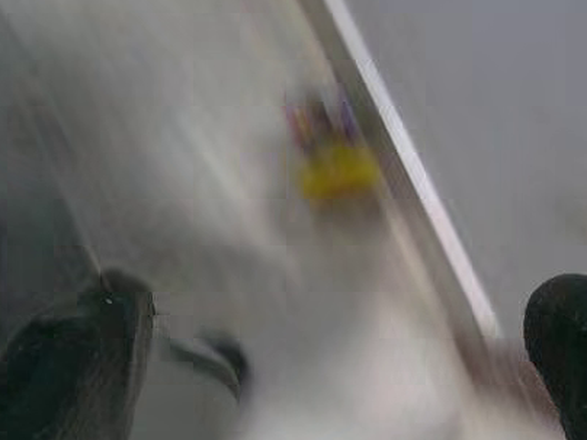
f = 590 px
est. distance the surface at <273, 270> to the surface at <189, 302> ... 10cm.
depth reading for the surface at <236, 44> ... 65cm.
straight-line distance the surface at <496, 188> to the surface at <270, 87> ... 30cm.
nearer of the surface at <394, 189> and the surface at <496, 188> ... The surface at <496, 188>.
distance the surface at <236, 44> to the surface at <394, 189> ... 23cm.
